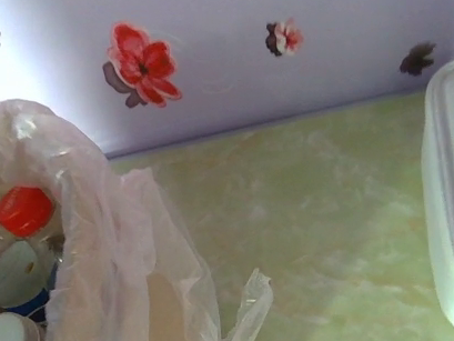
After the wrist spins the camera 180 degrees about its viewing axis, where does the red cap near x=24, y=210 appear, left or right?
A: left
B: right
=> B
If the photo were a map with north at the top, would the red cap near x=24, y=210 be south of the white cap near x=9, y=338?
A: no
B: yes
=> A
Seen through the back of a slide of this image, which side holds the white cap near x=9, y=338, right or left?
A: left
B: right
=> B
Would the red cap near x=24, y=210 mostly fit inside a crop of the image's right half?
A: no
B: yes
=> A
